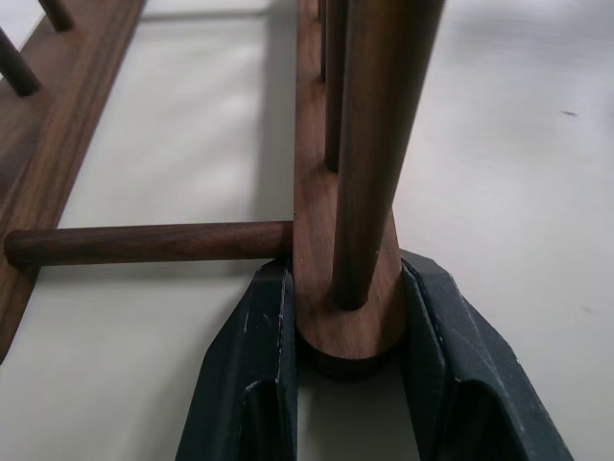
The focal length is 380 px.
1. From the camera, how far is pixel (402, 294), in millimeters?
80 mm
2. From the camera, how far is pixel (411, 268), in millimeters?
83 mm
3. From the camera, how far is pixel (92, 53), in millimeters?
151 mm
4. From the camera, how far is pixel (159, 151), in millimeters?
138 mm
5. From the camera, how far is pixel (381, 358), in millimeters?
77 mm
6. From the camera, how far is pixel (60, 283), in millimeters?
108 mm
